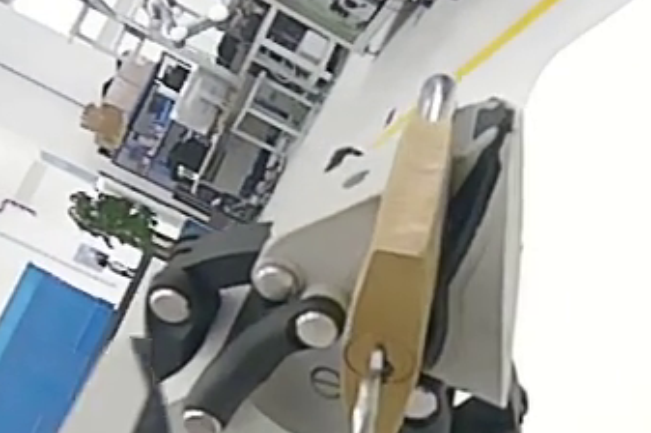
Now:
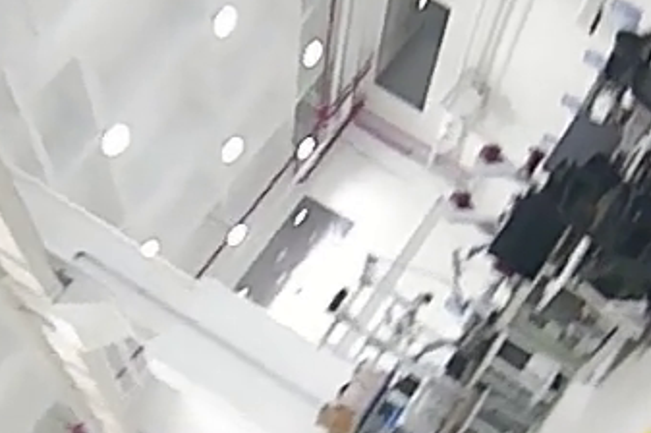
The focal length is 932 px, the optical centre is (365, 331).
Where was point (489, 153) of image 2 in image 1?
out of view
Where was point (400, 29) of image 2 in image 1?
out of view
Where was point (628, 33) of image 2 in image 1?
out of view
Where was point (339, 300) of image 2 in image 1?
out of view
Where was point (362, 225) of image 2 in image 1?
out of view
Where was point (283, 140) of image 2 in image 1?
out of view
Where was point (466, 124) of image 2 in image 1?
out of view
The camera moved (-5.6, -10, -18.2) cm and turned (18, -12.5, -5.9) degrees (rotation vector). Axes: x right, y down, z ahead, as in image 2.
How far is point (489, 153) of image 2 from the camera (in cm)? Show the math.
In image 1: out of view, so can't triangulate
Depth: about 556.2 cm
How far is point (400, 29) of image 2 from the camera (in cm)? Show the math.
In image 1: out of view, so can't triangulate
Depth: about 592.4 cm
